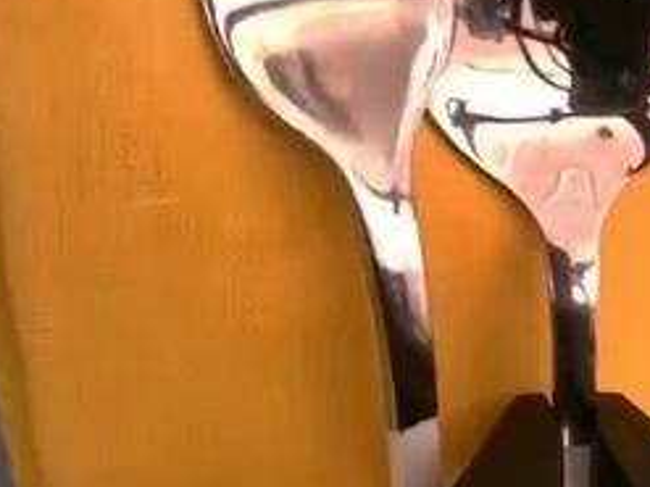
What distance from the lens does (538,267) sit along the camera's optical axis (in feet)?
0.350

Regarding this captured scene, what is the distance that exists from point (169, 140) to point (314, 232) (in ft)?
0.062

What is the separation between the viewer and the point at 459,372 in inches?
4.19

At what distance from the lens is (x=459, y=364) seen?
0.349 feet

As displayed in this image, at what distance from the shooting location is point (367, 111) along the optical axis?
95 millimetres

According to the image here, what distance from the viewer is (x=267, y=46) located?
9.1 centimetres

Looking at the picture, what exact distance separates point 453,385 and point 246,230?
0.033 meters

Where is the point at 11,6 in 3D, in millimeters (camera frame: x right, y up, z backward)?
(-27, 21, -83)

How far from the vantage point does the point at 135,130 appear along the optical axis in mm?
90

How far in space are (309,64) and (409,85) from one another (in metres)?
0.011

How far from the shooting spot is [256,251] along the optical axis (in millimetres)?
97

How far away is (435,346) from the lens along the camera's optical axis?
105mm

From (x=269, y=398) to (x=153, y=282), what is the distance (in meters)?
0.020

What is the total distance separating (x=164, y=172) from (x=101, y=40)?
0.014m

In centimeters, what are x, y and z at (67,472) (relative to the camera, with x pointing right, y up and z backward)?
(-2.7, -2.4, -9.5)

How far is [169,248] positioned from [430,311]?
0.103ft

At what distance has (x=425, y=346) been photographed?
0.102 meters

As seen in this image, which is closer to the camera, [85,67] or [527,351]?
[85,67]

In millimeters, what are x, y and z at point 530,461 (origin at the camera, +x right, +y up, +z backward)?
(20, -22, -82)
